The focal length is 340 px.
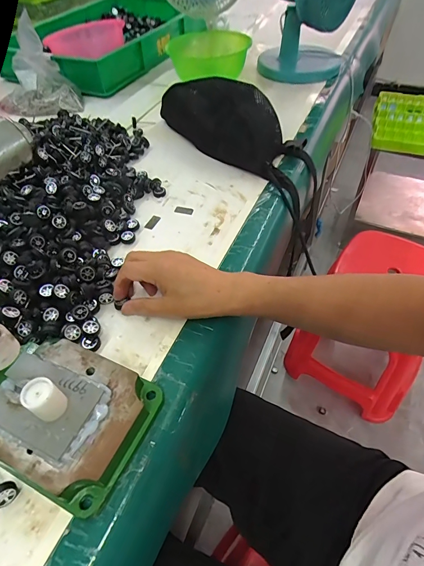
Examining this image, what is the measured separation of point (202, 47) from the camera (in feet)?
2.838

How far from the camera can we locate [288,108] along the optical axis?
90.2 centimetres

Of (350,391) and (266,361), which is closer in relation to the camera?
(350,391)

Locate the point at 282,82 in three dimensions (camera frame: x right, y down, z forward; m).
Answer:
(0.169, -0.480, 0.821)

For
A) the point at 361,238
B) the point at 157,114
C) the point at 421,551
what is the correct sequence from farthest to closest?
the point at 361,238 → the point at 157,114 → the point at 421,551

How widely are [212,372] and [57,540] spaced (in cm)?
19.5

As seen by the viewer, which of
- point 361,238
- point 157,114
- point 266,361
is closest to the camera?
point 157,114

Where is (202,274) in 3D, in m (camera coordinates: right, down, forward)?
(-0.010, -0.009, 0.364)

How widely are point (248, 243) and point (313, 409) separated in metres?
0.845

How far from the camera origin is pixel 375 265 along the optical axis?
923 mm

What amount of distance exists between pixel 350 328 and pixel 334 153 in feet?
3.178

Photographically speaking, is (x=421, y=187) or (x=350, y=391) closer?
(x=350, y=391)

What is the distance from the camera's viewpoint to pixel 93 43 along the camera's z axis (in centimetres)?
82.3

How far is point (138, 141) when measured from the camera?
61.8 centimetres

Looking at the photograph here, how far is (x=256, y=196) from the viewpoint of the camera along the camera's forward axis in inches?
20.72

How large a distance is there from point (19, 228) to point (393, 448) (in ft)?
3.817

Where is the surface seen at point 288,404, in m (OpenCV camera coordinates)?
(0.260, 0.413, 1.162)

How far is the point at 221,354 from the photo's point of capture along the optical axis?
40.3 centimetres

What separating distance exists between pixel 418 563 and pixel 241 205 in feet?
1.420

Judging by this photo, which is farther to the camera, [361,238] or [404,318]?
[361,238]

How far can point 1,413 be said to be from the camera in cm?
29.0

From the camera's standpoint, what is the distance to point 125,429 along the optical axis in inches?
11.25

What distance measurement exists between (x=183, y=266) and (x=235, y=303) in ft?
0.222
